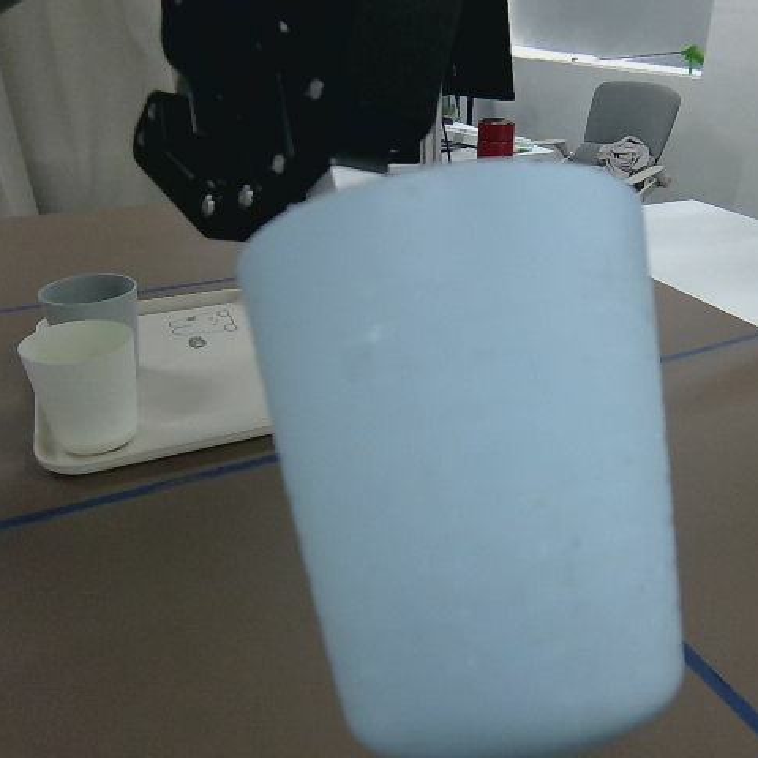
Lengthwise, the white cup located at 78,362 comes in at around 10 cm.
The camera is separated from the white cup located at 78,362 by 50 cm.
